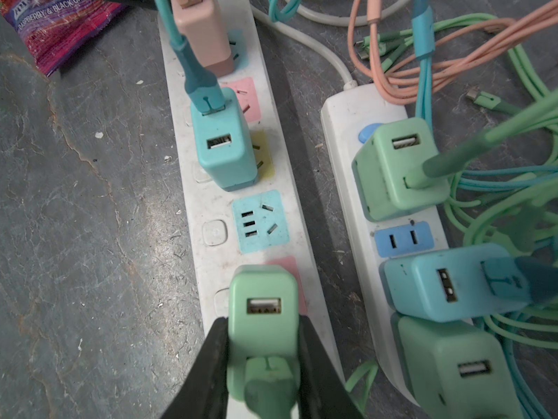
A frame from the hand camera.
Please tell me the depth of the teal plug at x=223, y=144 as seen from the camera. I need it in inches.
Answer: 4.7 in
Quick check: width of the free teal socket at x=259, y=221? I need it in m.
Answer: 0.033 m
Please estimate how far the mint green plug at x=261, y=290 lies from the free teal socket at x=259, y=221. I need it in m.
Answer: 0.075 m
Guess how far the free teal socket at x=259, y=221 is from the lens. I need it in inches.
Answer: 6.2 in
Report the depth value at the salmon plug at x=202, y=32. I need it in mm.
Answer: 146 mm
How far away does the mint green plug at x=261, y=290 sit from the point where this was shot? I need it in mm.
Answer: 85 mm
